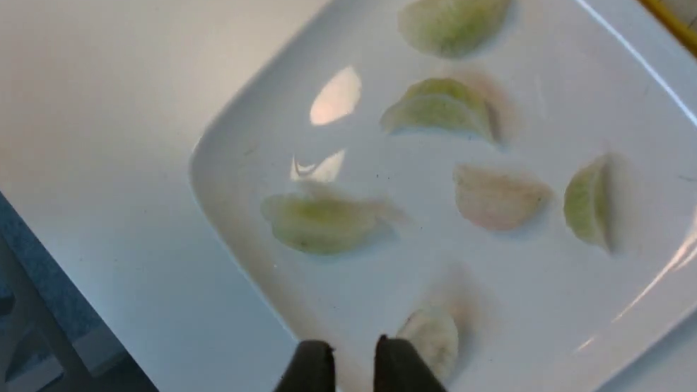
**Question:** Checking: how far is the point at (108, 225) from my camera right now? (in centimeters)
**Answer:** 42.8 cm or so.

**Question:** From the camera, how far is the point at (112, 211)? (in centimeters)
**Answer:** It's 42.7 cm away.

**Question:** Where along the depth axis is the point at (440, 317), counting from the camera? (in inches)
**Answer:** Estimated at 14.2 in.

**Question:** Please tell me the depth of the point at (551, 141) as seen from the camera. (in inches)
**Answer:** Roughly 13.9 in.

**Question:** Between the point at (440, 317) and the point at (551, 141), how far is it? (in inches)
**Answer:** Straight line: 4.5 in.

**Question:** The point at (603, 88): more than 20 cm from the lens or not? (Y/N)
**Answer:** Y

